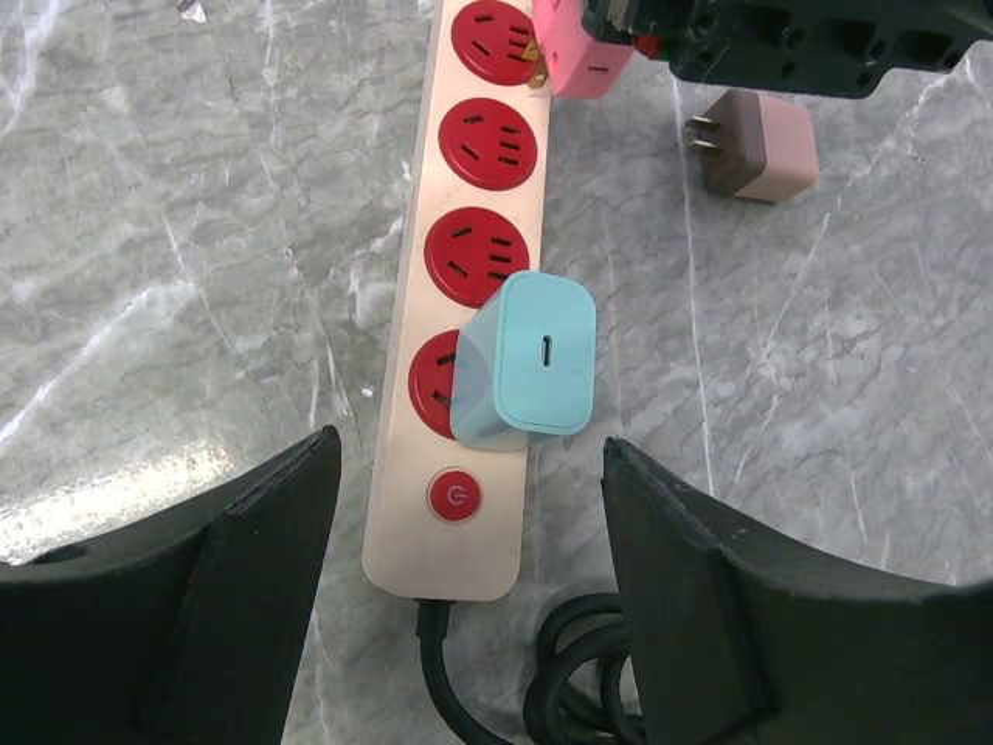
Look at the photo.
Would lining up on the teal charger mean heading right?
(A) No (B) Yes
B
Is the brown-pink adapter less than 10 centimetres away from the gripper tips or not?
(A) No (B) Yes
A
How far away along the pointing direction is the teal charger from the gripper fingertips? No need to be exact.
2 centimetres
